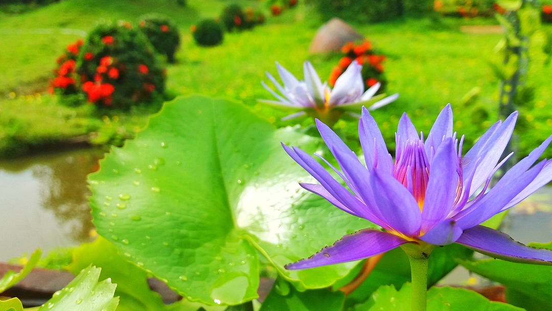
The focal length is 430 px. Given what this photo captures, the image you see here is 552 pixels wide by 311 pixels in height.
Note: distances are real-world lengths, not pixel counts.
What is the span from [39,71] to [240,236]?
322 centimetres

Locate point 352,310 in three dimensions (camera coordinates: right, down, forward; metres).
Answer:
(0.06, 0.13, 0.35)

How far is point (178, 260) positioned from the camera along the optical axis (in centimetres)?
36

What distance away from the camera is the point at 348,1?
21.7ft

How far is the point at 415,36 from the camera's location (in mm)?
5482

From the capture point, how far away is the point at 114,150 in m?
0.45

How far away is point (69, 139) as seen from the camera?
8.07 ft

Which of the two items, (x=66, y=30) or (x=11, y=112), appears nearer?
(x=11, y=112)

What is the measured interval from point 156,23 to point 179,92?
1.58 metres

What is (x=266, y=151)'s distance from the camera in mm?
476

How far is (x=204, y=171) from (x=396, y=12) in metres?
6.76

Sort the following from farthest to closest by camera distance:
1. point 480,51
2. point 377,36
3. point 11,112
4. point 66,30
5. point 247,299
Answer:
1. point 377,36
2. point 480,51
3. point 66,30
4. point 11,112
5. point 247,299

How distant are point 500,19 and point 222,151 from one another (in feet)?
2.91

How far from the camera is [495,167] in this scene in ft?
0.73

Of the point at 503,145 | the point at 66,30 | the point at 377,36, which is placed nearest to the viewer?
the point at 503,145

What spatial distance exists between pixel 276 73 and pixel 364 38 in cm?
135

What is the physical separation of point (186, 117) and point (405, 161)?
1.08ft

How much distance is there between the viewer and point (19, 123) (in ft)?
7.50

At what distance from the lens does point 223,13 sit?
20.7 ft

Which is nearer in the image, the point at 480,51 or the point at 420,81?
the point at 420,81

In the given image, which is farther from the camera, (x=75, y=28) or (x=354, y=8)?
(x=354, y=8)

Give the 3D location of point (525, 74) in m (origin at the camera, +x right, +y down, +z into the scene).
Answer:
(0.64, -0.21, 1.11)

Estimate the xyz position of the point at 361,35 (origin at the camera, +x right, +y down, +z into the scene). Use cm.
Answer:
(93, -131, 470)
